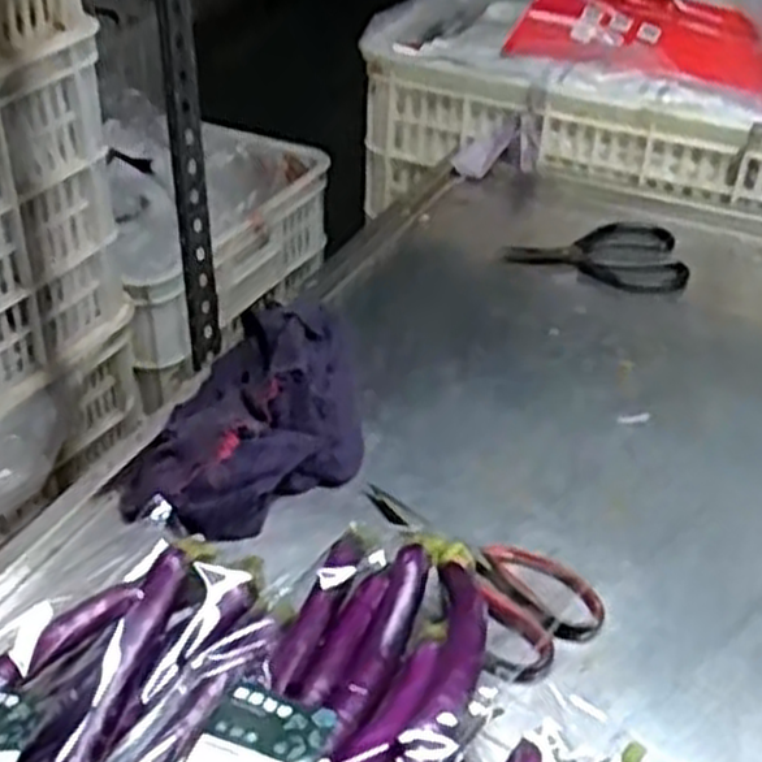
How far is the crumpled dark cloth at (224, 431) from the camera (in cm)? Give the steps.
Opposite edges: (311, 303), (129, 523)
Real size ≈ 22.9 cm
Size in the image = √((311 − 129)² + (523 − 303)²) = 286 px
Focal length ≈ 1030 px
Depth = focal length × real size ÷ size in the image = 1030 × 22.9 ÷ 286 = 82.5 cm
